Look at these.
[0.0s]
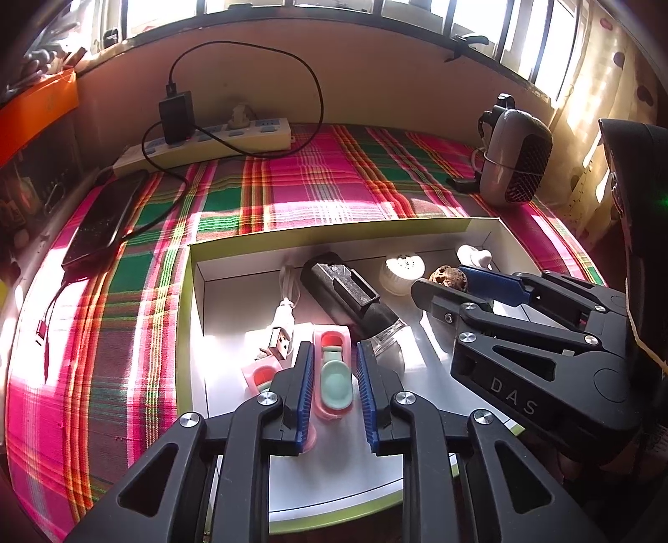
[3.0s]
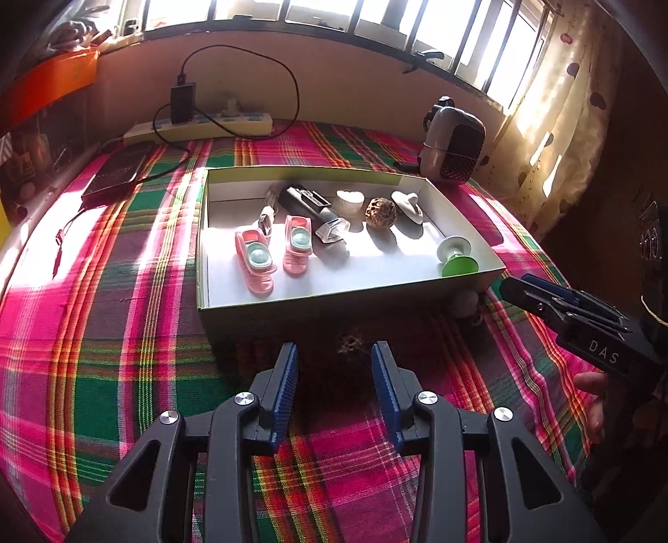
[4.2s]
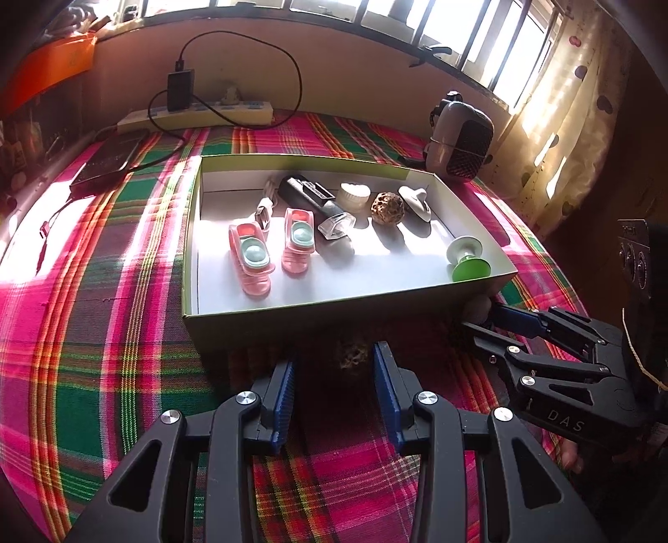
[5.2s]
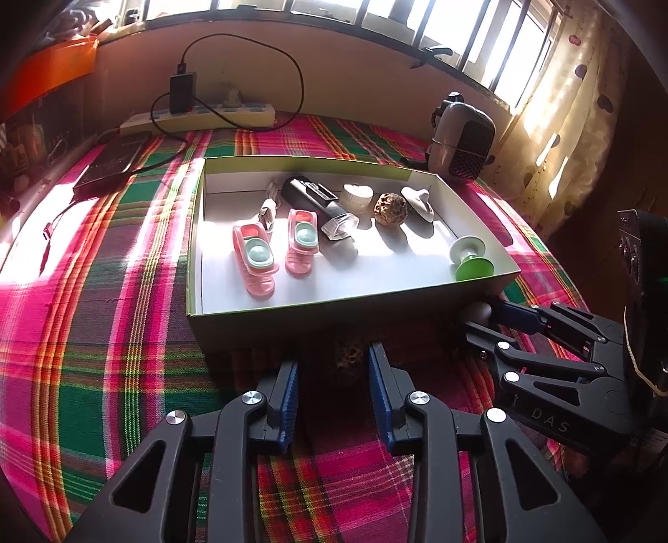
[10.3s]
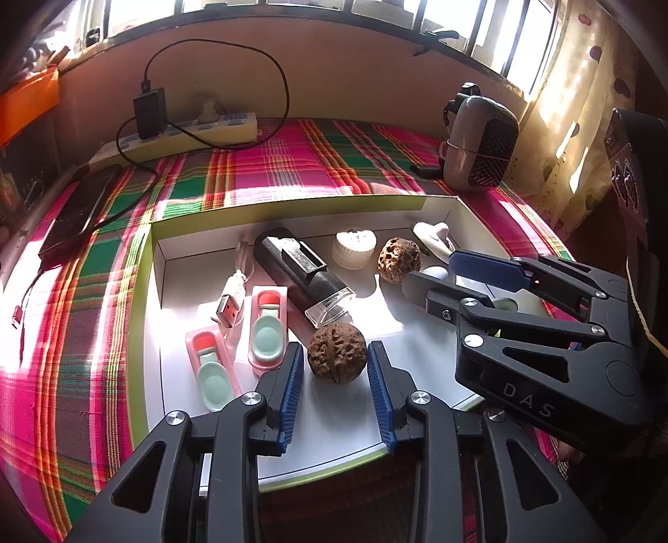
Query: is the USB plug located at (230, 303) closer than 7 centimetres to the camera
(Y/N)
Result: N
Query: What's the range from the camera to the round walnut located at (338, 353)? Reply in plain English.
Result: The round walnut located at (338, 353) sits about 11.1 centimetres away.
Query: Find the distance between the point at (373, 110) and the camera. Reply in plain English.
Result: Approximately 40.9 centimetres.
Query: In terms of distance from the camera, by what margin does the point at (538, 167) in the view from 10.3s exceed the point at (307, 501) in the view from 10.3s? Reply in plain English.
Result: Depth difference is 40.2 centimetres.
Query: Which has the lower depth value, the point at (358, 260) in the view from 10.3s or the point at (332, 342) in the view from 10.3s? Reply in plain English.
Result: Going with the point at (332, 342) in the view from 10.3s.
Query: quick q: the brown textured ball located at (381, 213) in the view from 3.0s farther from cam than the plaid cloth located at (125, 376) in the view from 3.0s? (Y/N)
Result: Y
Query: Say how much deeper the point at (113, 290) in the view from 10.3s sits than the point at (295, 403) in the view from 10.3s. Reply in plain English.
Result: Depth difference is 4.1 centimetres.
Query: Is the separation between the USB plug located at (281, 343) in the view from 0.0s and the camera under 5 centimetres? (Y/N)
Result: N
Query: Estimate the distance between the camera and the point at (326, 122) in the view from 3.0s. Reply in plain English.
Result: 47.8 centimetres, roughly.
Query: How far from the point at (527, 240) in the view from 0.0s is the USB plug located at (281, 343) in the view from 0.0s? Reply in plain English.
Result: Estimated: 29.7 centimetres.
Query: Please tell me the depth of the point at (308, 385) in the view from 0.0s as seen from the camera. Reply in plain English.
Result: Estimated at 9.2 centimetres.
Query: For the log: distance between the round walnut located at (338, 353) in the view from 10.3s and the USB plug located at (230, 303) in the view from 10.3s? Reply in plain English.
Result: About 6.0 centimetres.
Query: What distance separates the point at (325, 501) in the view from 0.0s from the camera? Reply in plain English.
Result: Its depth is about 9.0 centimetres.
